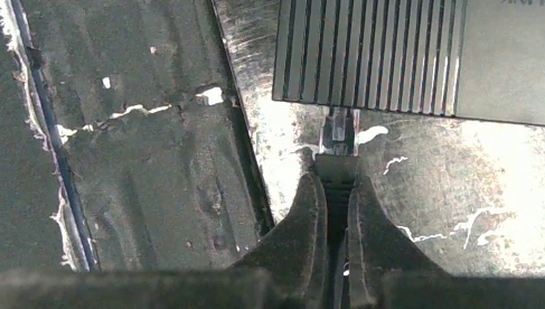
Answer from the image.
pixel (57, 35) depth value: 17.6 centimeters
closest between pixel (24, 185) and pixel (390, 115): Pixel (390, 115)
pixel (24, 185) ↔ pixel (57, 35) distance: 5.3 centimeters
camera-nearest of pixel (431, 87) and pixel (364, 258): Pixel (364, 258)
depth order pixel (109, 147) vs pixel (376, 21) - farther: Pixel (109, 147)
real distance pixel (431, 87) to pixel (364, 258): 6.0 centimeters
